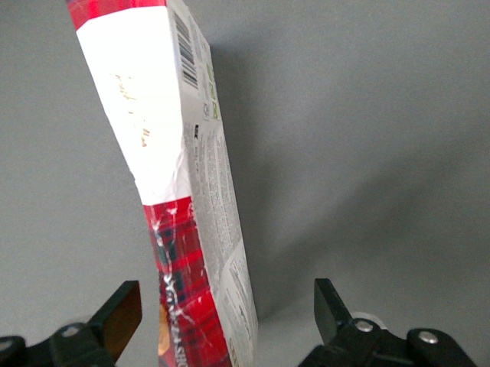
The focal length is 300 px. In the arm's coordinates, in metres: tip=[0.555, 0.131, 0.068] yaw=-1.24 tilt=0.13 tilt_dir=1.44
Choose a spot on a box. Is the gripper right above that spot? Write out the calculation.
Box: at (164, 168)
Where the gripper would land: (225, 282)
Error right in the image ≈ -0.012 m
Error up in the image ≈ 0.066 m
Image right, in the arm's axes = (cos(yaw), sin(yaw)) = (cos(-1.24), sin(-1.24)) = (0.325, -0.946)
Image up, in the arm's axes = (-sin(yaw), cos(yaw)) = (0.946, 0.325)
Move = error right × image right + error up × image up = -0.012 × (0.325, -0.946) + 0.066 × (0.946, 0.325) = (0.059, 0.033) m
Goal = tip + move = (0.555, 0.131) + (0.059, 0.033) = (0.614, 0.164) m
Distance to move = √(0.059² + 0.033²) = 0.068 m
Lined up (within 0.02 m)? 0.068 ≥ 0.02, so no
